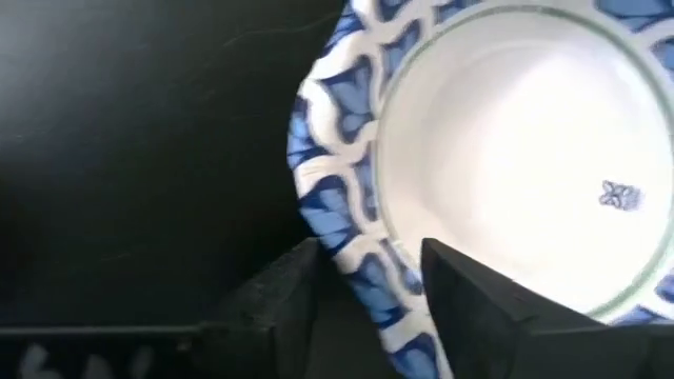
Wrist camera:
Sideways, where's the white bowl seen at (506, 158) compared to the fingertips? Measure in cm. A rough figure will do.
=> Estimate: 6cm right.
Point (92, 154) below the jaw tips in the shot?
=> No.
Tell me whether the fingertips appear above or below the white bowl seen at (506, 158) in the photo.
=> The fingertips appear below the white bowl seen at (506, 158) in the photo.
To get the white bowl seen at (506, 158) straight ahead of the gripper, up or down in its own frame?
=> The gripper should go up.
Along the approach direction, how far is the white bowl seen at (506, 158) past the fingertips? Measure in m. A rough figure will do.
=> About 0.04m along the axis.
